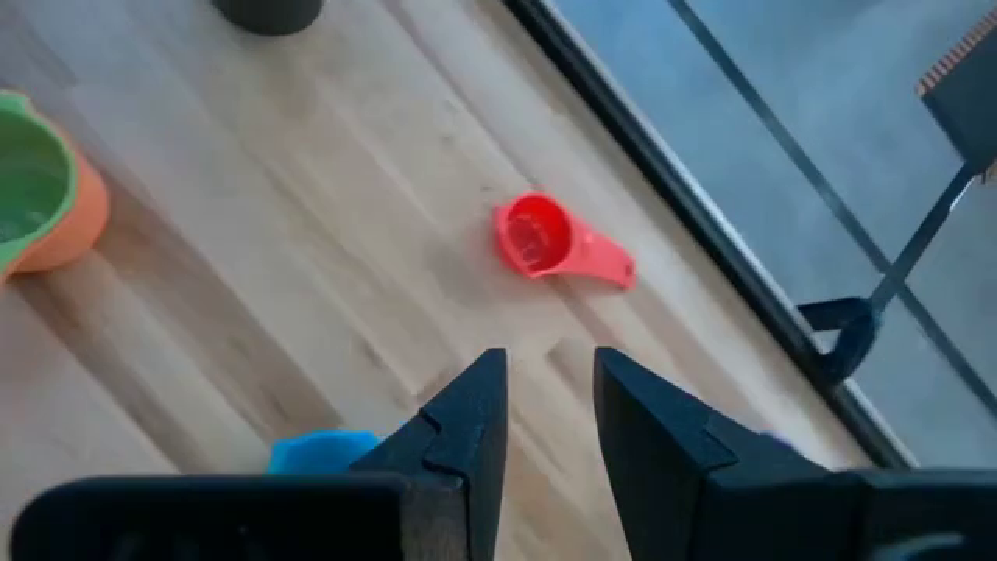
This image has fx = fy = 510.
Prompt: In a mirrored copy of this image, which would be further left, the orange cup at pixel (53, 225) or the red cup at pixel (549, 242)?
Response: the red cup

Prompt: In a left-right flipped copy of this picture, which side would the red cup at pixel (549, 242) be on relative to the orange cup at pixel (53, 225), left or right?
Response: left

